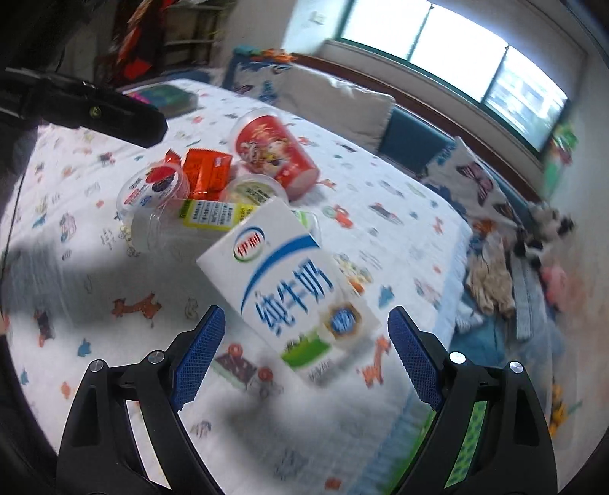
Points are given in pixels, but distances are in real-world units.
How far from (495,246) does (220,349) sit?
3.544 ft

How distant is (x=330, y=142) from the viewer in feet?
1.527

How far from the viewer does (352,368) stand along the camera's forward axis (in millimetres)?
176

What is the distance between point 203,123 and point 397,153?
0.961 meters

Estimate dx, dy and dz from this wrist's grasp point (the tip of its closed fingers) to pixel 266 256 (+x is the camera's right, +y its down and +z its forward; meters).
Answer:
(-0.024, -0.030, 0.002)

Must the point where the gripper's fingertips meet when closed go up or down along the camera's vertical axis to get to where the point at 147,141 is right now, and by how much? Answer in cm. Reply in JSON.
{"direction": "up", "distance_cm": 8.6}

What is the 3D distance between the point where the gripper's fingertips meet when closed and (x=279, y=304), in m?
0.017

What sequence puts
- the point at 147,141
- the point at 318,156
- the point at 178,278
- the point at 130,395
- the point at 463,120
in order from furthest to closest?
1. the point at 463,120
2. the point at 318,156
3. the point at 178,278
4. the point at 147,141
5. the point at 130,395

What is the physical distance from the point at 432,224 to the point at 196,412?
16.33 inches

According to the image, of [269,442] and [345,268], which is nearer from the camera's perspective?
[269,442]

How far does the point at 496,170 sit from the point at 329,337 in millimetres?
1531

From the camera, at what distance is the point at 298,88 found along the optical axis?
1.027 meters

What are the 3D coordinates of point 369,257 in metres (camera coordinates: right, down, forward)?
(0.073, 0.014, 0.268)

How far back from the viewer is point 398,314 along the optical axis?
104 millimetres

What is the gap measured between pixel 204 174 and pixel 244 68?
1400 millimetres

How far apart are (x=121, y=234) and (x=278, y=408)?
22.5 centimetres

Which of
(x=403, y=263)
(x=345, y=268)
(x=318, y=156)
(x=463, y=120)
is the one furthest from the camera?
(x=463, y=120)

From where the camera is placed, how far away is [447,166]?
2.932 ft

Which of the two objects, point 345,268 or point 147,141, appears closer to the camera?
point 147,141

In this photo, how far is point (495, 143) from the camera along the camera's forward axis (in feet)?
3.933

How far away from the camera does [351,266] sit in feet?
0.825

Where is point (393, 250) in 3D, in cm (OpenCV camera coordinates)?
(11.2, 0.6, 29.0)

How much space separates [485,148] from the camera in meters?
1.020

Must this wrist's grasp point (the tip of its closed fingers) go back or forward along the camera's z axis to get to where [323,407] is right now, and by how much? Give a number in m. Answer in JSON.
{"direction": "forward", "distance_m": 0.020}

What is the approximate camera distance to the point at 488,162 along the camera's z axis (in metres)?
1.038

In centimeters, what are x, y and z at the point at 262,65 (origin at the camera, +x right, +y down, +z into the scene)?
(-27.1, -110.0, 110.3)

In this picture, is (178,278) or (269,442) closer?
(269,442)
